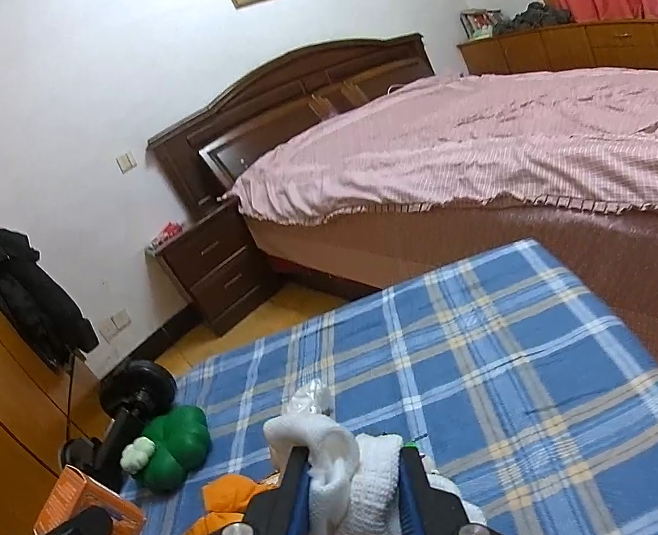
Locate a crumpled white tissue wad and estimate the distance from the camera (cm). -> (351,492), 10 cm
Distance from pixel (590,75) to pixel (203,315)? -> roughly 214 cm
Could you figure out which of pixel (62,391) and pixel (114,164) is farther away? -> pixel (114,164)
